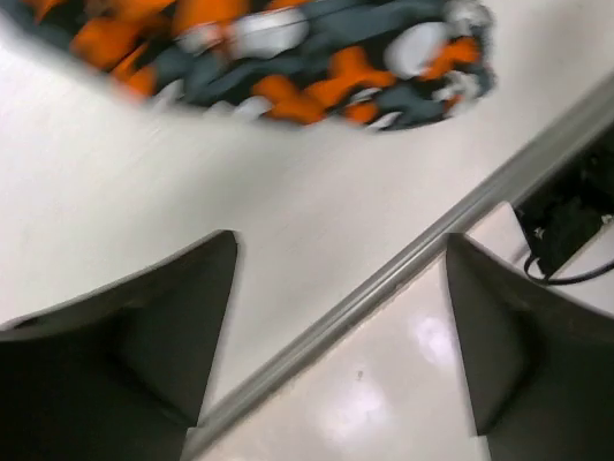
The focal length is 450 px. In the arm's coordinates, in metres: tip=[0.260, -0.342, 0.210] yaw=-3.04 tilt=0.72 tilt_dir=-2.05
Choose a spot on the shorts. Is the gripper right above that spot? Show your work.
Shorts: at (283, 27)
Spot straight below the gripper: (229, 140)
Error right in the picture ≈ 0.016 m
Error up in the picture ≈ 0.072 m
Picture right, in the arm's axes = (cos(yaw), sin(yaw)) = (cos(-3.04), sin(-3.04)) = (-0.995, -0.101)
Picture up, in the arm's axes = (-sin(yaw), cos(yaw)) = (0.101, -0.995)
Move = error right × picture right + error up × picture up = 0.016 × (-0.995, -0.101) + 0.072 × (0.101, -0.995) = (-0.009, -0.073) m
Target = tip + move = (0.260, -0.342) + (-0.009, -0.073) = (0.251, -0.415) m
Distance to move = √((-0.009)² + (-0.073)²) = 0.074 m
Lined up (within 0.02 m)? 0.074 ≥ 0.02, so no
